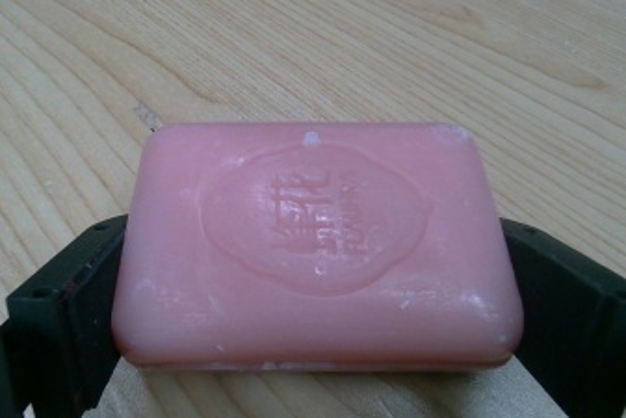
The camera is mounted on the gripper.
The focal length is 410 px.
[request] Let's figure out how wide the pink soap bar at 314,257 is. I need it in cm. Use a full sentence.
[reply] From the image, the width of the pink soap bar at 314,257 is estimated at 4.7 centimeters.
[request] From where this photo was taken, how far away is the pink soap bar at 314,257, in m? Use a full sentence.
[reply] Looking through the camera, the pink soap bar at 314,257 is about 0.072 meters away.
